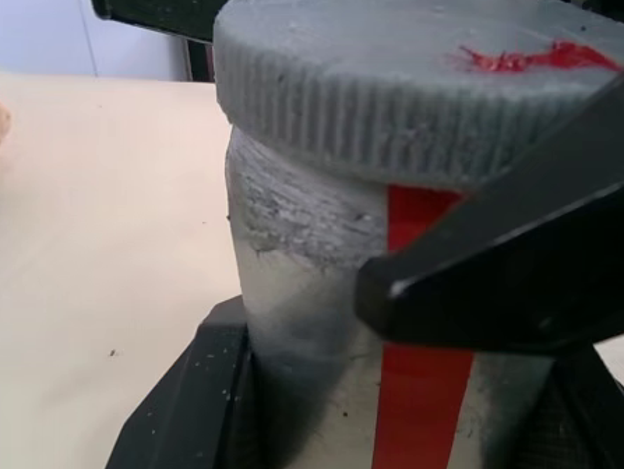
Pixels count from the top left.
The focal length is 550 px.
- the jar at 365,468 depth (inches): 2.6
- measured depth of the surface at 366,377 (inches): 2.4
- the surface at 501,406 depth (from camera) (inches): 2.5
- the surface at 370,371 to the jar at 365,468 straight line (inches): 0.6
